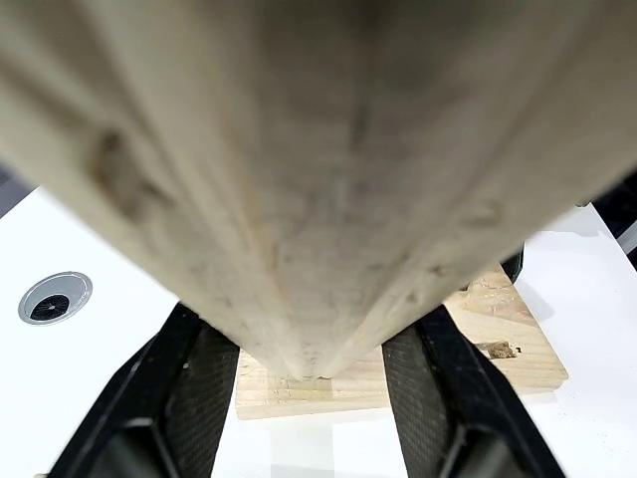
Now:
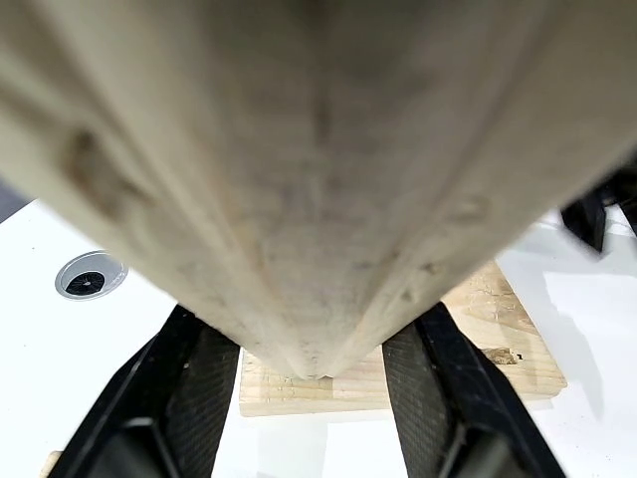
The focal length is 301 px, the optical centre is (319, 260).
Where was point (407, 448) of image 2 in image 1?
on the gripper
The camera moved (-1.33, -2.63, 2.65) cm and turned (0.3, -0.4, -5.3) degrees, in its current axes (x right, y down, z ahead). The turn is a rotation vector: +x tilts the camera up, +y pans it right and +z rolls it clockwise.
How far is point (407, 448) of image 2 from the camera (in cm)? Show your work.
In image 1: it moves with the camera, so can't triangulate
Depth by eye ≈ 7.0 cm
